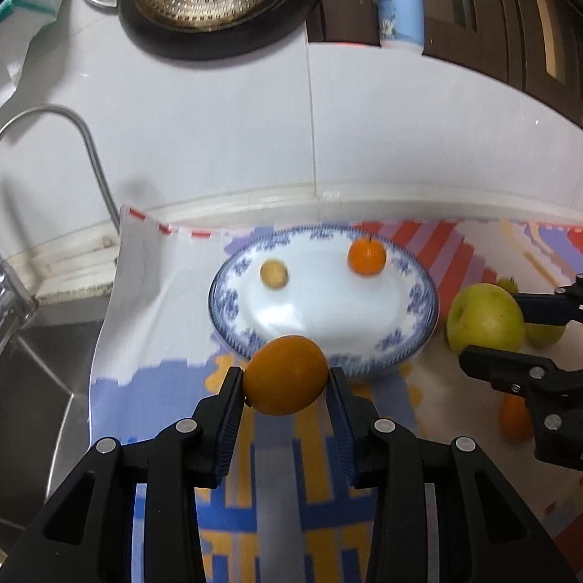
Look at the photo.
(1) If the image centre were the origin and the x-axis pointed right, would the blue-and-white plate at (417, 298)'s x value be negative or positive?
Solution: positive
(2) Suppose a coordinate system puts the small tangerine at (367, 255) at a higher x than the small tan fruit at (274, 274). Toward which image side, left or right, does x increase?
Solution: right
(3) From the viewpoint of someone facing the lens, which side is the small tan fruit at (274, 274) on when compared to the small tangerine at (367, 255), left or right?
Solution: right
